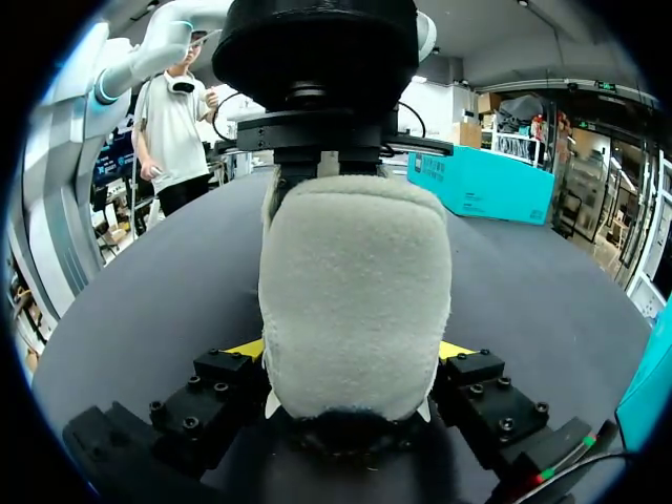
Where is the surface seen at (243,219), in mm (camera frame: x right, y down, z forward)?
(-189, -68, 352)

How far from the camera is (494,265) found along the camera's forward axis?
0.244 m

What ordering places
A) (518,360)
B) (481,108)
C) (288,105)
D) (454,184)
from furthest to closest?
(481,108), (454,184), (518,360), (288,105)

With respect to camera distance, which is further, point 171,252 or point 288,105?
point 171,252

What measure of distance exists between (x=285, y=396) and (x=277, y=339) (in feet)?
0.068

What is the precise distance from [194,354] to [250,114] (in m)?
1.959

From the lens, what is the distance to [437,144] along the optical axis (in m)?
0.105

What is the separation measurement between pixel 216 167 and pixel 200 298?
6.888 ft

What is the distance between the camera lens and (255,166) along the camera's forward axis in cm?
116.8

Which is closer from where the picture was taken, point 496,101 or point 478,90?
point 496,101

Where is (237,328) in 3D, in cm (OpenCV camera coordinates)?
(-8.9, 5.5, 15.2)

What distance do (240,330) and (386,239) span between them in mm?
146

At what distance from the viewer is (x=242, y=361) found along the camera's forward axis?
0.244 ft

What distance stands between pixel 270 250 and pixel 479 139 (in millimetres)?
3009

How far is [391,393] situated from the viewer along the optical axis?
0.057m

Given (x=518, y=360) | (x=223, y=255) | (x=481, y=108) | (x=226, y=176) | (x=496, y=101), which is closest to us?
(x=518, y=360)

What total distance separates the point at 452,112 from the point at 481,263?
5.187m

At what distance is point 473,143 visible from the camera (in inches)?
84.81

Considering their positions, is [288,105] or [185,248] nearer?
[288,105]

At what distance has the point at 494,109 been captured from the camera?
2900 millimetres

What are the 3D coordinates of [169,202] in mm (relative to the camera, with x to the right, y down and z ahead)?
(-888, -278, 787)

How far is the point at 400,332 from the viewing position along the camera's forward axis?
59mm

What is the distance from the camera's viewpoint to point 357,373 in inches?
2.23
